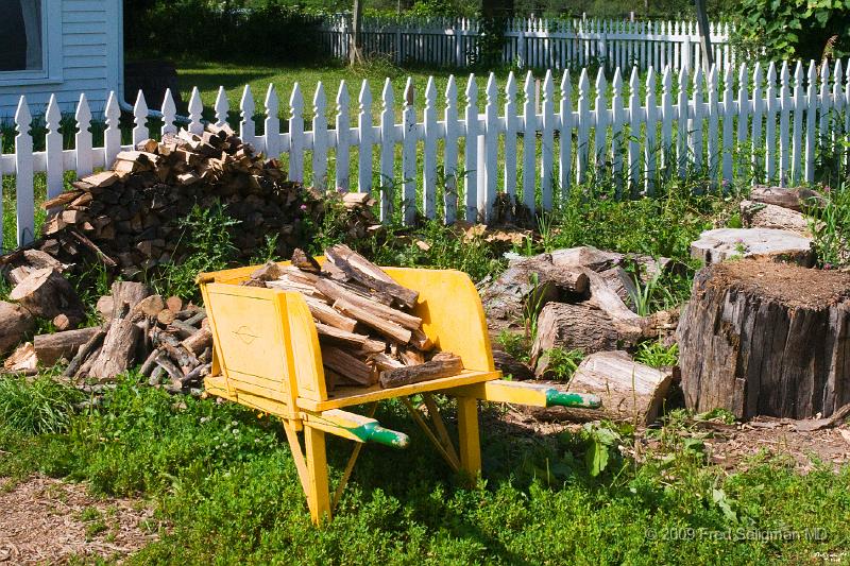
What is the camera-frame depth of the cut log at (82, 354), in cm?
577.0
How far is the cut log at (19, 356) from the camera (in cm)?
588.7
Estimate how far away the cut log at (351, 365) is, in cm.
435.9
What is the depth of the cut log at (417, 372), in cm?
429.7
